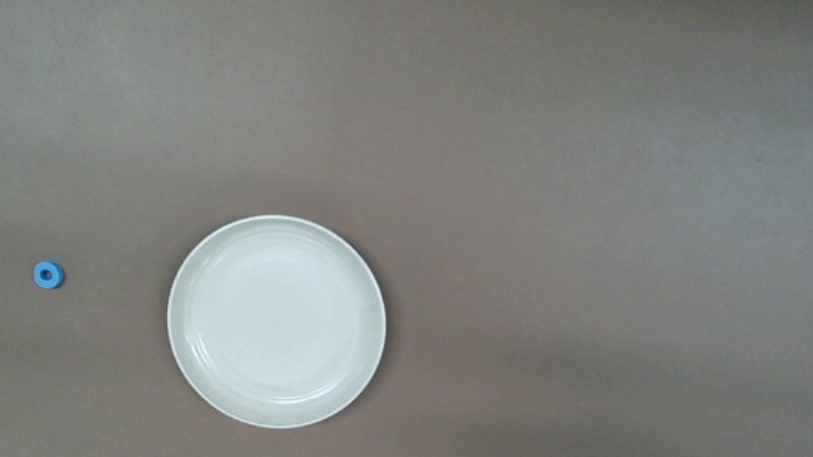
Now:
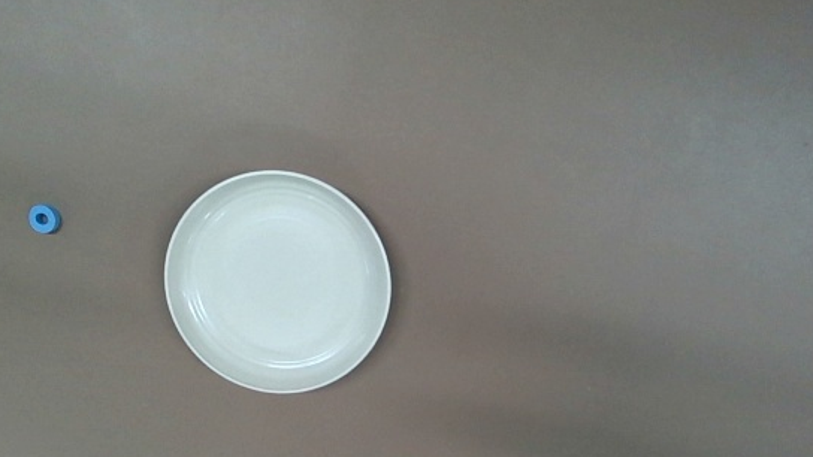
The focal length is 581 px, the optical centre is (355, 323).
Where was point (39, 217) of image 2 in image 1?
[43, 273]
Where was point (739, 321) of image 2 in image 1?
[716, 328]
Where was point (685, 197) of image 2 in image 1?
[654, 216]
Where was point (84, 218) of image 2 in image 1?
[87, 272]
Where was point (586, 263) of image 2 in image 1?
[568, 283]
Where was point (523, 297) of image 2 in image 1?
[512, 320]
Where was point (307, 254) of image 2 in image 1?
[303, 292]
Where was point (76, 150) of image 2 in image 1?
[77, 207]
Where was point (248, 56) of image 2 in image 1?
[237, 111]
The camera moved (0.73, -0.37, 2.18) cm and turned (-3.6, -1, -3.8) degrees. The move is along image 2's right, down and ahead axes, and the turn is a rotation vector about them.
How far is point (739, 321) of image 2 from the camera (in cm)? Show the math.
In image 1: (716, 328)
Lens distortion: small
Without the rotation = (716, 328) rotated by (3.6, 1, 3.8) degrees = (730, 316)
Parallax in x = 730 − 739 = -9 px, too small to triangulate
Estimated depth ≈ 51.4 cm
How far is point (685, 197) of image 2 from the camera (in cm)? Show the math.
In image 1: (654, 216)
Lens distortion: small
Without the rotation = (654, 216) rotated by (3.6, 1, 3.8) degrees = (679, 198)
Parallax in x = 679 − 685 = -6 px, too small to triangulate
Estimated depth ≈ 48.7 cm
